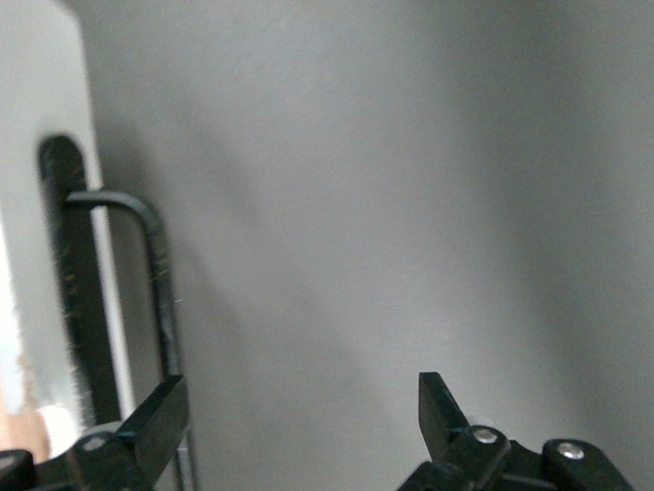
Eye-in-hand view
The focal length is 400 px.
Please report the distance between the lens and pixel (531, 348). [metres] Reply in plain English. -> The depth at pixel (531, 348) is 0.337 m.
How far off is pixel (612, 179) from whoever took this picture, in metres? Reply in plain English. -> The camera sees pixel (612, 179) at a depth of 0.317 m.
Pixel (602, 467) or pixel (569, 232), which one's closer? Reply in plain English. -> Of pixel (569, 232) and pixel (602, 467), the one in front from the camera's view is pixel (602, 467).
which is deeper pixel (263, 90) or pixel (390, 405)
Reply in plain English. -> Of the pair pixel (263, 90) and pixel (390, 405), the one farther out is pixel (390, 405).
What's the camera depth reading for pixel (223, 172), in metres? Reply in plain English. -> The depth of pixel (223, 172) is 0.285 m.
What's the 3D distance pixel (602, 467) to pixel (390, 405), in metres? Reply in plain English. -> A string stretched from pixel (602, 467) to pixel (390, 405) would measure 0.256 m.
